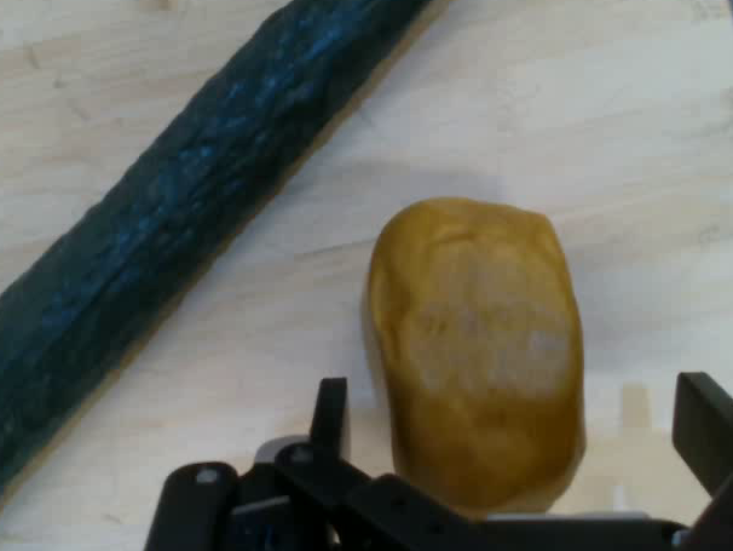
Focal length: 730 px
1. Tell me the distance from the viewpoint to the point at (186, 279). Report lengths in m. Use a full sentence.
The range from the camera to the point at (186, 279) is 0.228 metres.
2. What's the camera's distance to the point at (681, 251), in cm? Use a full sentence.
The point at (681, 251) sits 23.2 centimetres from the camera.
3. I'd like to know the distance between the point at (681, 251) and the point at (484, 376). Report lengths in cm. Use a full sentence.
The vector from the point at (681, 251) to the point at (484, 376) has a length of 9.7 centimetres.
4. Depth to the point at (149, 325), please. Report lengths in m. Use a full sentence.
The camera is separated from the point at (149, 325) by 0.229 metres.
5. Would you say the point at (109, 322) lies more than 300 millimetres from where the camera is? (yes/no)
no
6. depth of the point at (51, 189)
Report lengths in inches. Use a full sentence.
The distance between the lens and the point at (51, 189) is 9.9 inches.
